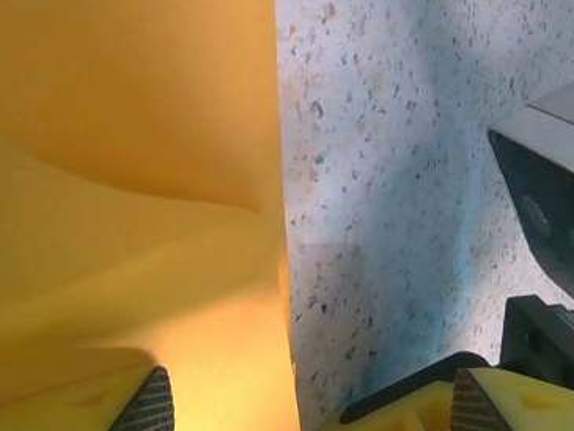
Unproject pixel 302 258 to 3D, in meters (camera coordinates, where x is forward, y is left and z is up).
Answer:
(0.130, -0.003, -0.009)

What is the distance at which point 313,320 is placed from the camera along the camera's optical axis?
5.46 inches

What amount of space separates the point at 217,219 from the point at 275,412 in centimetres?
4.2

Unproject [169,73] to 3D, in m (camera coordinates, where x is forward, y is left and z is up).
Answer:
(0.085, 0.017, 0.020)

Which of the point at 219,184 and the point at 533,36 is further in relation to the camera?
the point at 533,36

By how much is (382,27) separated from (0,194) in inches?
3.65

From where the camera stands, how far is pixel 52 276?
77 millimetres

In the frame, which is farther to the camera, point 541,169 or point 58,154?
point 541,169

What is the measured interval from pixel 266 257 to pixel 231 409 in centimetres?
2.7

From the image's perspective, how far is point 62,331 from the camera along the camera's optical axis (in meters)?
0.080

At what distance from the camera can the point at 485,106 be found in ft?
0.622

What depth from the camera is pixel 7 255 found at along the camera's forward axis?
0.238 feet

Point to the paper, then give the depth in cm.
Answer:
[35, 32], 7.1 cm

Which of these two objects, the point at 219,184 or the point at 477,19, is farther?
the point at 477,19

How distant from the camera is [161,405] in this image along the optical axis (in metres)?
0.091

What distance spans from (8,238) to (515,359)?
13.0cm

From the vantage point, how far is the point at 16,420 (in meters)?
0.073

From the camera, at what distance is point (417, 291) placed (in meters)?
0.179
